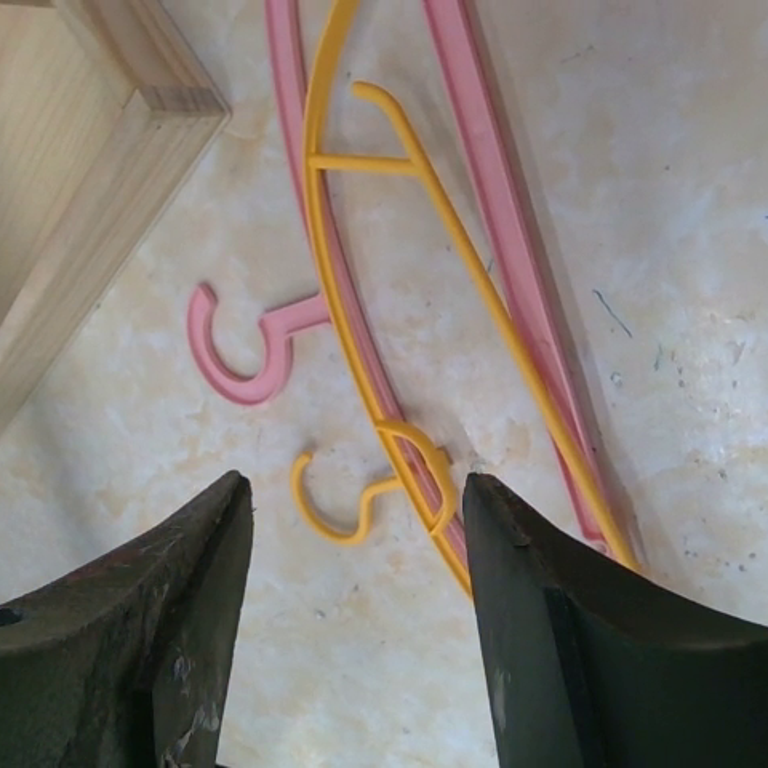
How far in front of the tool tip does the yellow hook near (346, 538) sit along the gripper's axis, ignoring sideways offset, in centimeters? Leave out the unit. 11.1
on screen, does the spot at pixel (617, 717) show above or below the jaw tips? below
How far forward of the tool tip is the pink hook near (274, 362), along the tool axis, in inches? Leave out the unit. 7.1
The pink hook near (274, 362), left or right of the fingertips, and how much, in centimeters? 5.5 to the left
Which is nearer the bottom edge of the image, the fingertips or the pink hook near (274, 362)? the fingertips
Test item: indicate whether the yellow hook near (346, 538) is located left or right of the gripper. left
